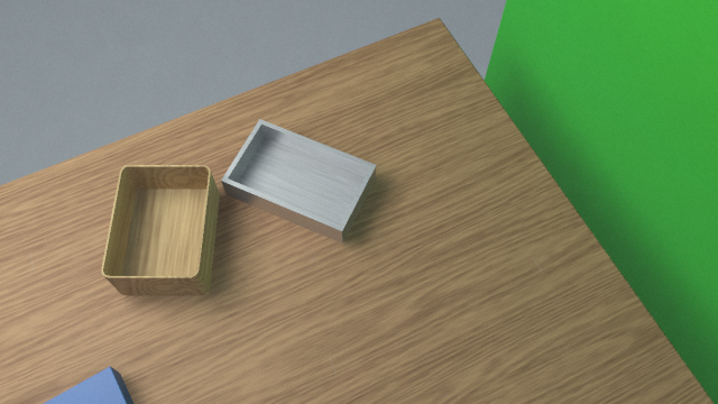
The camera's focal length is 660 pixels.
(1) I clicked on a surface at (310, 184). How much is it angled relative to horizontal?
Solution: 0 degrees.
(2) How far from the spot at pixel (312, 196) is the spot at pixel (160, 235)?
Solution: 14.7 centimetres.
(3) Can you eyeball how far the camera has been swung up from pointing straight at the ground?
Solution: 27 degrees.
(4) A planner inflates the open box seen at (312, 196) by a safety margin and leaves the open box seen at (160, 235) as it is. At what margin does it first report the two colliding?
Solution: 0.6 centimetres.
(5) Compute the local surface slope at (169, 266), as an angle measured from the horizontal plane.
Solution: 0 degrees.
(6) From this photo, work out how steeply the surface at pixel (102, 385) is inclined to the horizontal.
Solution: 0 degrees.
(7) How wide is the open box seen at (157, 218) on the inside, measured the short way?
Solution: 7.9 centimetres.
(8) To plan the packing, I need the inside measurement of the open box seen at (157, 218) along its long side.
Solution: 10.6 centimetres.
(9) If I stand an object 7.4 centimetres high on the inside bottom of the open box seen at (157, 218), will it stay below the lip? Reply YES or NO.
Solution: NO.
